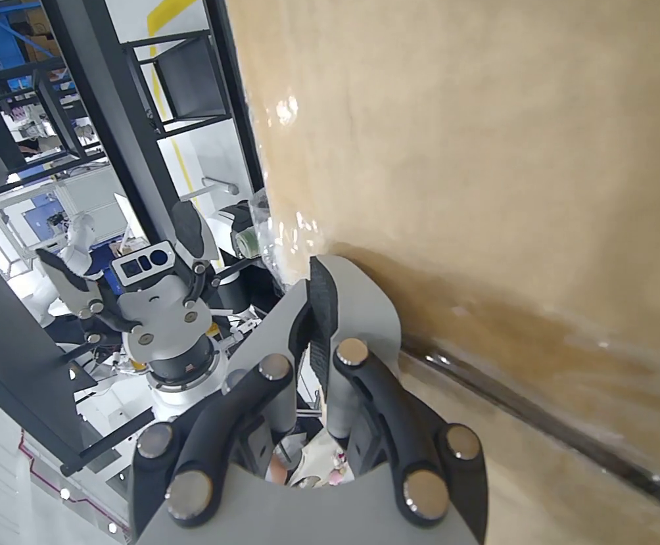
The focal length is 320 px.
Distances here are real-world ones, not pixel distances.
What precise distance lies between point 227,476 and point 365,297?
56mm

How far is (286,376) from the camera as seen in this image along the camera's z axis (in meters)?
0.08

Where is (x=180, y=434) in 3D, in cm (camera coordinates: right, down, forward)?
(-3.5, 3.8, 7.2)

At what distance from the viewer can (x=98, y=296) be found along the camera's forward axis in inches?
9.13

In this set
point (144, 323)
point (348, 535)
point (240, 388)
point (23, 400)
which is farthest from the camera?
point (23, 400)

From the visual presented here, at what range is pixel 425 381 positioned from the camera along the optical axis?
0.11 metres

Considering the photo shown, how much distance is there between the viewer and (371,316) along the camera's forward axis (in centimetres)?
9.3

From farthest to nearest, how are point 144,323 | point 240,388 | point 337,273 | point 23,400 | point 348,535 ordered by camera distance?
1. point 23,400
2. point 144,323
3. point 337,273
4. point 240,388
5. point 348,535

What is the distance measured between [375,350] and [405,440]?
0.03 meters

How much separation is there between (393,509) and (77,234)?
60.50 inches

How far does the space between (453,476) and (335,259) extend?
0.226 ft

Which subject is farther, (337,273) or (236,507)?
(337,273)

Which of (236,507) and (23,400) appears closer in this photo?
(236,507)

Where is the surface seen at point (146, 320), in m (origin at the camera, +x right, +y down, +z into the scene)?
(-0.148, 0.041, 0.250)

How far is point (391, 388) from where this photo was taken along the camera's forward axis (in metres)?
0.08

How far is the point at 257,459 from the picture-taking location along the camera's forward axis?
0.08 m

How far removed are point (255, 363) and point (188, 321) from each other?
0.676ft

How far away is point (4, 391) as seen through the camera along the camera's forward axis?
41.4cm

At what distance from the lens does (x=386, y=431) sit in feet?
0.23

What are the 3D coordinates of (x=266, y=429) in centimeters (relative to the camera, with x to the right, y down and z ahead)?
(-1.6, 4.0, 8.0)

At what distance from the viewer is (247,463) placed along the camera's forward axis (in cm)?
7.3
